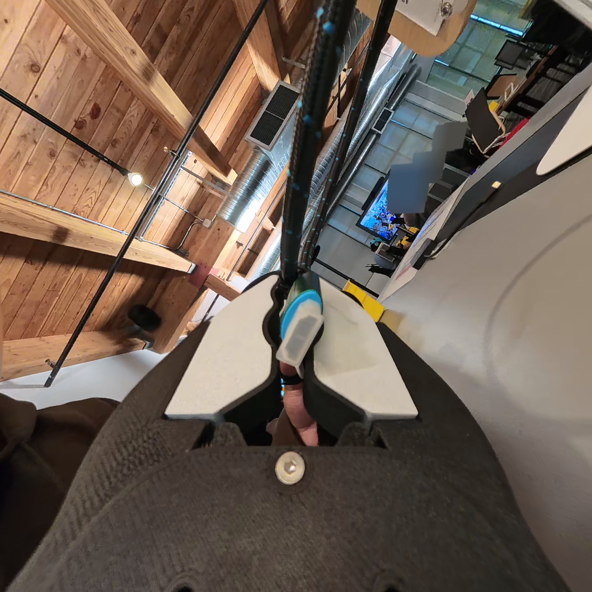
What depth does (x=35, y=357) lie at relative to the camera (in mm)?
2121

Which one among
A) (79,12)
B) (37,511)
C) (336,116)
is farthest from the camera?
(336,116)

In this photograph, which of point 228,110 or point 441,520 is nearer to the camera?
point 441,520

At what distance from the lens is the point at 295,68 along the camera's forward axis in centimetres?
318.0

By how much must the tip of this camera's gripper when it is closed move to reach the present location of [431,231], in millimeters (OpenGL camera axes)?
(316, 142, -432)

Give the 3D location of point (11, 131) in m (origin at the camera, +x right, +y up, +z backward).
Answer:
(-1.741, 1.007, -1.520)

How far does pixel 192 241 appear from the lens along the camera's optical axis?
3434 millimetres

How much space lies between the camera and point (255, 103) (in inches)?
125.66

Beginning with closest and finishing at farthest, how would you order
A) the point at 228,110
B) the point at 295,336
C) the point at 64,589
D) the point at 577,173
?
1. the point at 64,589
2. the point at 295,336
3. the point at 577,173
4. the point at 228,110

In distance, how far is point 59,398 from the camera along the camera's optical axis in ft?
6.59

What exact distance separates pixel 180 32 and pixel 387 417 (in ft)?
10.14

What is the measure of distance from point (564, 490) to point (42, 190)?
273.2 centimetres

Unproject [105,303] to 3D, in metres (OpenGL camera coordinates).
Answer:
(-2.151, -0.082, -2.811)

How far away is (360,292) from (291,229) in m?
0.49

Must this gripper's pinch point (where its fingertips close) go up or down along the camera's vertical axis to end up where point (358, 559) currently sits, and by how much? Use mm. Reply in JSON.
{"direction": "down", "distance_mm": 50}

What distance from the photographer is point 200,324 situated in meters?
0.09

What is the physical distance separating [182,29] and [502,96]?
459.6cm

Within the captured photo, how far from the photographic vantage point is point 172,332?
137.20 inches

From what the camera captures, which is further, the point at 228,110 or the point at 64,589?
the point at 228,110

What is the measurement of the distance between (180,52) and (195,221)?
1711 mm

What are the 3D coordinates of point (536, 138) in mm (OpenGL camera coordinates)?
(297, 195, -307)

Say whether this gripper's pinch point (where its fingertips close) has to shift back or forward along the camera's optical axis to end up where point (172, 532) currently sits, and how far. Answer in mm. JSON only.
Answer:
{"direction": "back", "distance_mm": 103}

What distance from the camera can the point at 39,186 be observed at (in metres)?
1.78

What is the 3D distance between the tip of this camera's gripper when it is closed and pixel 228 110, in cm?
355.9

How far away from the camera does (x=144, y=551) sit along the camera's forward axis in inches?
1.57

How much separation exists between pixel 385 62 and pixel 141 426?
6653 millimetres

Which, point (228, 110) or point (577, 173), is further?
point (228, 110)
